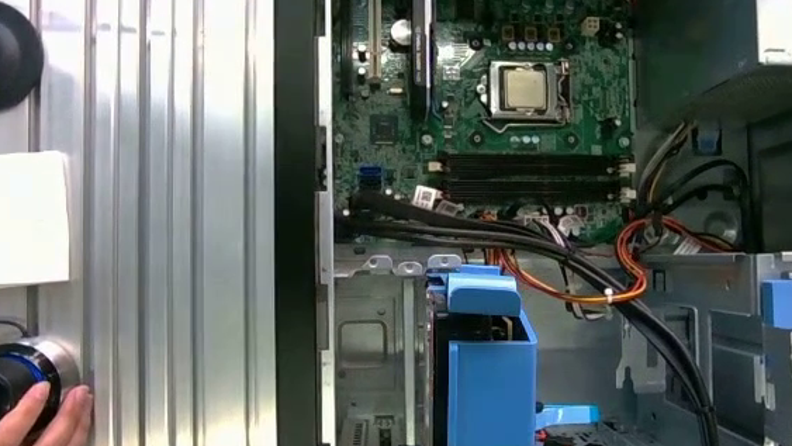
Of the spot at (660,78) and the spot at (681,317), the spot at (660,78) is lower.
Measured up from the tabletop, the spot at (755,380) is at 16cm.
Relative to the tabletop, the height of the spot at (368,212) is 7cm.
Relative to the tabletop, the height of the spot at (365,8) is 2cm.
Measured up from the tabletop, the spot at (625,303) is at 9cm.
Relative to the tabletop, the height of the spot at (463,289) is 31cm.
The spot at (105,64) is 0cm above the tabletop.
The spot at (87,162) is 0cm above the tabletop.
